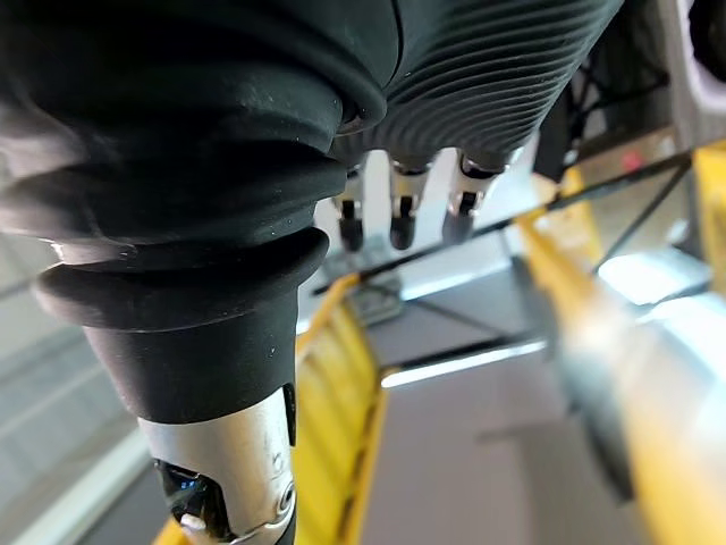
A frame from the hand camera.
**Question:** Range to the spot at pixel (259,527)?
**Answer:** Its depth is about 3.4 inches.

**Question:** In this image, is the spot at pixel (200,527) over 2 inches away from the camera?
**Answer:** Yes.

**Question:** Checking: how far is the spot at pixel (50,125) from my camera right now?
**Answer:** Looks like 1.6 inches.

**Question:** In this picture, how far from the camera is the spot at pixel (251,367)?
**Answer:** 2.6 inches or so.

